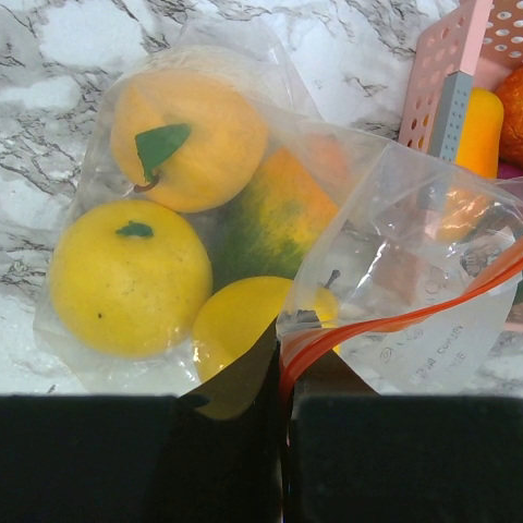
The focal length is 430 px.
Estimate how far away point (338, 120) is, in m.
0.303
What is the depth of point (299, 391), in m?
0.079
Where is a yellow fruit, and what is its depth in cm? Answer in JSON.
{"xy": [129, 272], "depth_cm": 21.0}
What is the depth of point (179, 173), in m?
0.225
